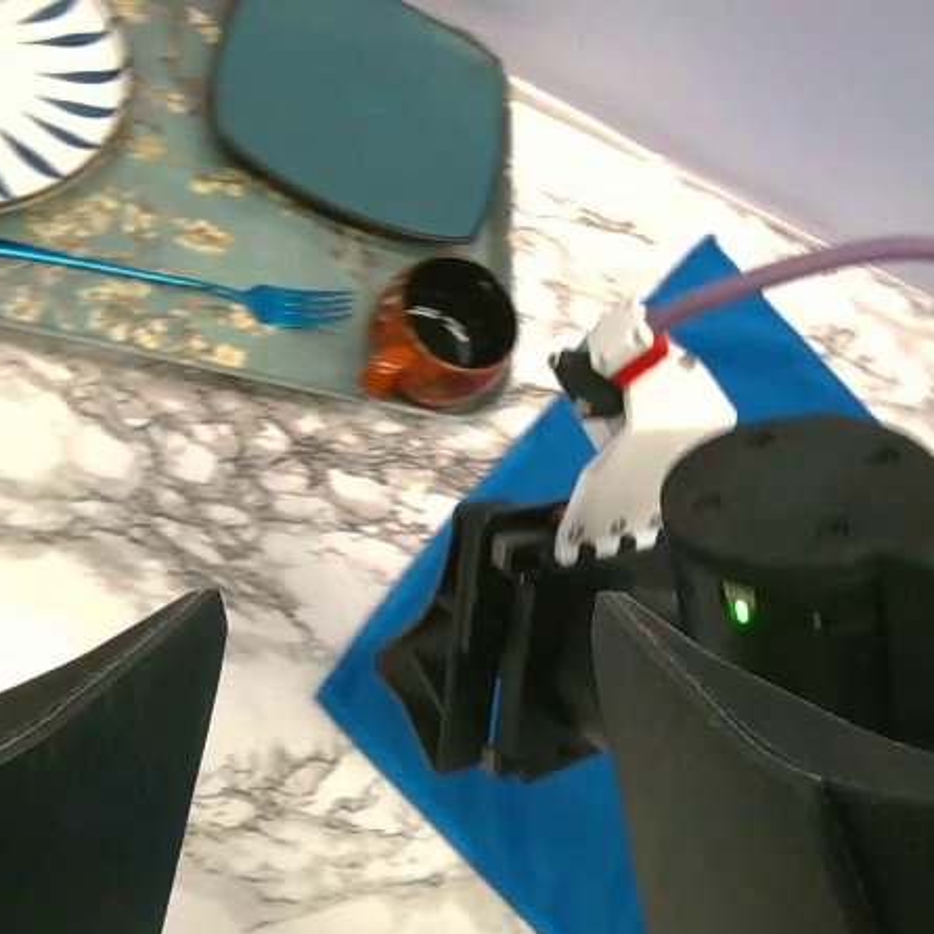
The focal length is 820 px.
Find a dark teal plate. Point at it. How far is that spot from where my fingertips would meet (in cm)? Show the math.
Where the fingertips would meet: pixel (406, 616), depth ≈ 14.9 cm
Dark teal plate: pixel (367, 105), depth ≈ 50.9 cm
Forward = object depth − fingertip depth = 50.9 − 14.9 = 36.0 cm
Right of the fingertips ≈ -4.0 cm
Down from the fingertips ≈ -27.3 cm
Total distance = √(forward² + right² + down²) = √(36.0² + (-4.0)² + (-27.3)²) = 45.4 cm
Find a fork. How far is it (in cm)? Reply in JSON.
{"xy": [279, 304], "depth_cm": 46.3}
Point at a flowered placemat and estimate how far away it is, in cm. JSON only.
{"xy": [168, 204], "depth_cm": 45.6}
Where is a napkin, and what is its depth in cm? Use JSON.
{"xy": [545, 838], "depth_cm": 44.7}
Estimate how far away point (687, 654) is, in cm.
11.2
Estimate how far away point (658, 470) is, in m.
0.262
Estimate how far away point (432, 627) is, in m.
0.317
